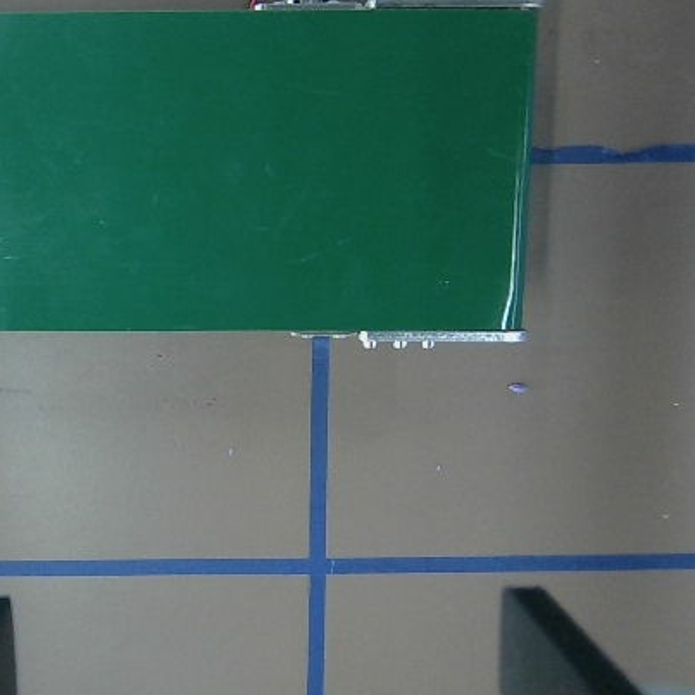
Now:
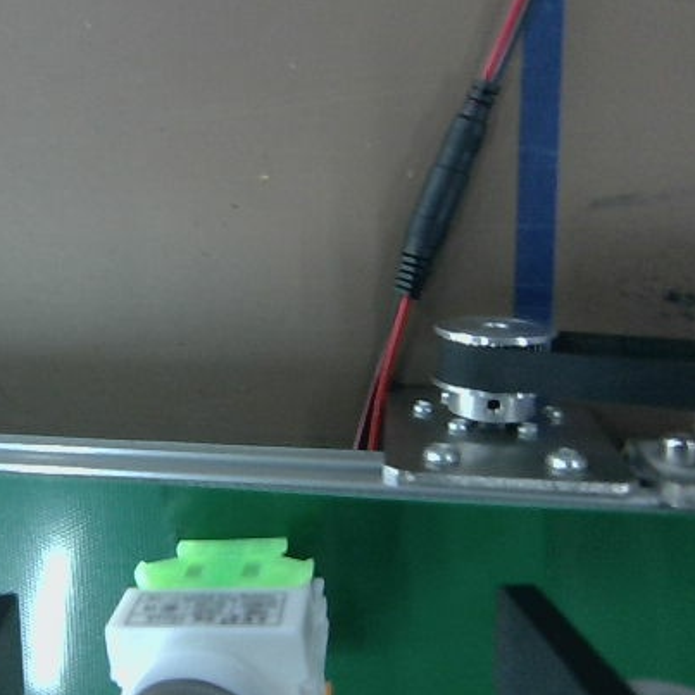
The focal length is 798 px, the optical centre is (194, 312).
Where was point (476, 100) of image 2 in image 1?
out of view
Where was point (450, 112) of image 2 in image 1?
out of view
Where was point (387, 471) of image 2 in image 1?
[255, 6]
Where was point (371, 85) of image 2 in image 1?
out of view
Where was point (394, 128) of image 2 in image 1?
out of view
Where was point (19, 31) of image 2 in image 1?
out of view
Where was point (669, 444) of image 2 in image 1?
out of view
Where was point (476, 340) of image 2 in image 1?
out of view
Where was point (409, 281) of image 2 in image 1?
out of view
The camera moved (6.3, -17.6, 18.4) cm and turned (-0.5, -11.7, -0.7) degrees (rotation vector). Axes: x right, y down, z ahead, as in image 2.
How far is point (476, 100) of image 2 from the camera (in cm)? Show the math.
Match in image 1: out of view, so can't triangulate
Estimated depth: about 20.9 cm
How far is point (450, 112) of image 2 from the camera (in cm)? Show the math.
Match in image 1: out of view, so can't triangulate
Estimated depth: about 21.4 cm
